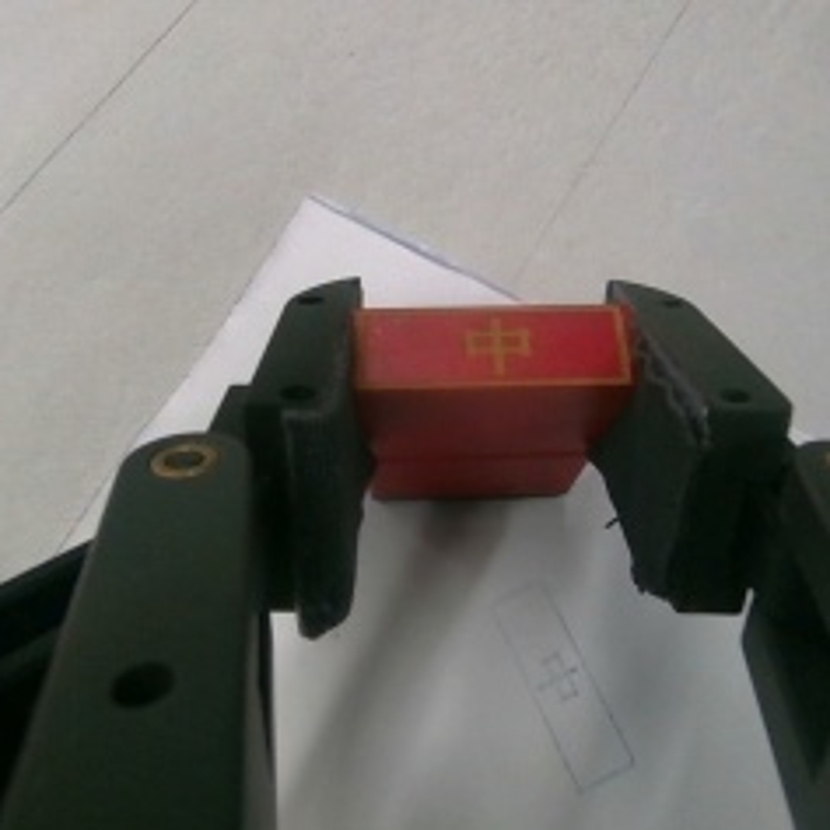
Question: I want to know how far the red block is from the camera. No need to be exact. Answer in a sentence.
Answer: The camera is 0.10 m from the red block.

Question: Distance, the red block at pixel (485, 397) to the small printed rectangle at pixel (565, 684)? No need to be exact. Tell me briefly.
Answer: About 0.05 m.

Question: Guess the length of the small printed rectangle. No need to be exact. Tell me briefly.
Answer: Around 0.03 m long.

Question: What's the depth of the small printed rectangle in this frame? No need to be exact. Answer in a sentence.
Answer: The small printed rectangle sits about 0.12 m away.

